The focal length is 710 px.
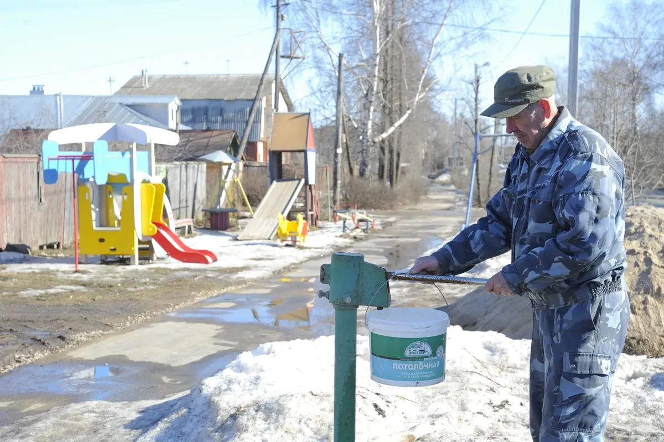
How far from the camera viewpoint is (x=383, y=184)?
3153cm

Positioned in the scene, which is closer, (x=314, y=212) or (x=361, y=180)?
(x=314, y=212)

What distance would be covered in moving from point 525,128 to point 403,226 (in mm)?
19897

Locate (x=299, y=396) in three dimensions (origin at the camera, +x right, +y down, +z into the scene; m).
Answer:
(-0.20, 1.05, 4.21)

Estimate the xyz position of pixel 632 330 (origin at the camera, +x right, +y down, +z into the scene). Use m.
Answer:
(2.38, 0.87, 5.60)

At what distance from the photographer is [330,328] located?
7.88 m

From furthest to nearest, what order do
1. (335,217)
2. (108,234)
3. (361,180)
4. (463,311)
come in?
1. (361,180)
2. (335,217)
3. (108,234)
4. (463,311)

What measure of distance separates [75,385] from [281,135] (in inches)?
620

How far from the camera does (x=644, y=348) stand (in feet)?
18.1

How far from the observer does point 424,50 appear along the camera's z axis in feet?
103

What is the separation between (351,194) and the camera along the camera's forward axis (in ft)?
98.2

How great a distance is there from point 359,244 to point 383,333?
1446 cm

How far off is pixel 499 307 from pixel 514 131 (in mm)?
4643

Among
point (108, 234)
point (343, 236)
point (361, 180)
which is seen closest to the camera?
point (108, 234)

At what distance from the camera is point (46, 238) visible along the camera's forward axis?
14508 mm

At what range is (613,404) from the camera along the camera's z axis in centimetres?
449

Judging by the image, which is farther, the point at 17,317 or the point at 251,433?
the point at 17,317

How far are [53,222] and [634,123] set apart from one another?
1260 cm

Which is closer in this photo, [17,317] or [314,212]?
[17,317]

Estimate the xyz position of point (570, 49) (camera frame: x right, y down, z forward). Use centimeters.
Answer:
(458, -329, 1356)

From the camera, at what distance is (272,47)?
29.0 m

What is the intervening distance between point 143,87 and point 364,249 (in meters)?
39.6

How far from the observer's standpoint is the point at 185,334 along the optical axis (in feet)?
25.1
